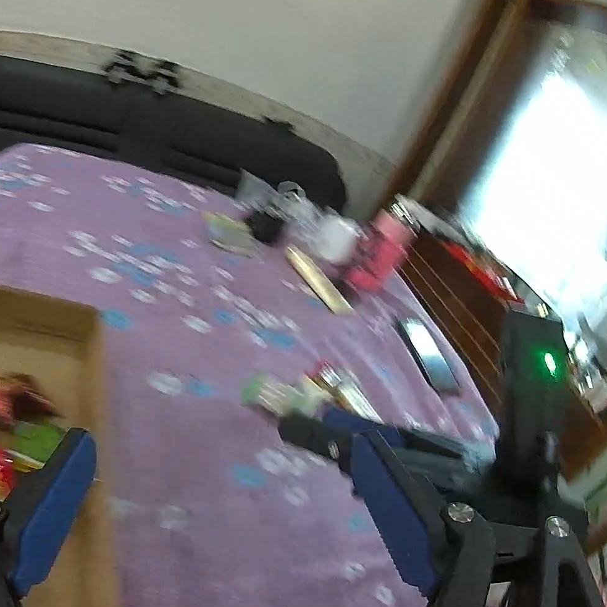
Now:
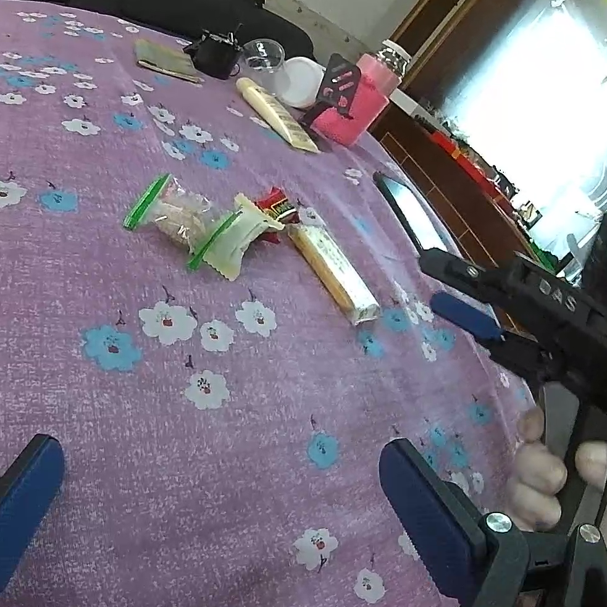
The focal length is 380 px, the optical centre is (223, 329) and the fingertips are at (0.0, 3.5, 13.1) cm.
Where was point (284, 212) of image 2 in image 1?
[331, 381]
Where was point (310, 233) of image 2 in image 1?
[347, 393]
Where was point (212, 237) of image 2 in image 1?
[293, 410]
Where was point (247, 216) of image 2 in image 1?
[309, 391]
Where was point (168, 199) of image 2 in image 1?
[263, 384]
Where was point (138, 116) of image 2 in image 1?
[230, 309]
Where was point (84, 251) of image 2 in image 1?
[224, 422]
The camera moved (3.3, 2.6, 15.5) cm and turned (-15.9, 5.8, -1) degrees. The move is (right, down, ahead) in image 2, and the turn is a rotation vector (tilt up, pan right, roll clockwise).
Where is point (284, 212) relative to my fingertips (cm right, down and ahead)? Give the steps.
Match in image 1: (331, 381)
Lens distortion: too large to triangulate
Depth ≈ 24.7 cm
Right of the camera ≈ 4.1 cm
Down from the camera ≈ -7.9 cm
From the fingertips = (right, down, depth) − fingertips = (4.1, -7.9, 24.7) − (0.0, 3.5, 13.1) = (4.1, -11.4, 11.6) cm
Between the fingers? no
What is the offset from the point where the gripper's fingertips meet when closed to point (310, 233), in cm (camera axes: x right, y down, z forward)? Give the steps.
Match in image 1: (347, 393)
Lens distortion: too large to triangulate
Depth ≈ 25.7 cm
Right of the camera ≈ 6.2 cm
Down from the camera ≈ -6.8 cm
From the fingertips = (right, down, depth) − fingertips = (6.2, -6.8, 25.7) − (0.0, 3.5, 13.1) = (6.2, -10.3, 12.6) cm
Between the fingers? no
